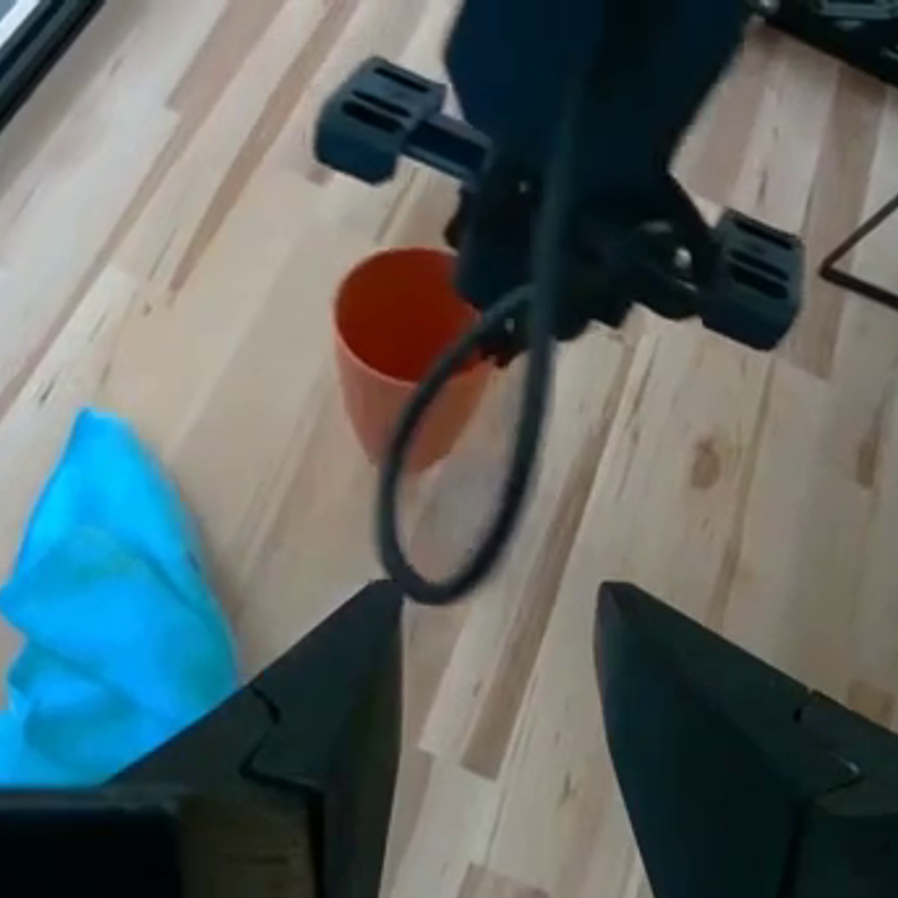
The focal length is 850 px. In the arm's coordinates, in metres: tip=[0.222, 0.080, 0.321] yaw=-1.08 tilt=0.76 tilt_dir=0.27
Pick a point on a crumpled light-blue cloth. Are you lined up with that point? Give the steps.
Crumpled light-blue cloth: at (105, 601)
Spot straight below the gripper: (322, 772)
Gap right in the picture ≈ -0.105 m
Gap up in the picture ≈ 0.069 m
Picture right, in the arm's axes = (cos(yaw), sin(yaw)) = (cos(-1.08), sin(-1.08)) = (0.471, -0.882)
Picture up, in the arm's axes = (-sin(yaw), cos(yaw)) = (0.882, 0.471)
Move = gap right · picture right + gap up · picture up = -0.105 · (0.471, -0.882) + 0.069 · (0.882, 0.471) = (0.011, 0.125) m
Goal = tip + move = (0.222, 0.080) + (0.011, 0.125) = (0.233, 0.205) m
Length of the move = √(0.011² + 0.125²) = 0.125 m
Lined up (within 0.02 m)? 0.125 ≥ 0.02, so no
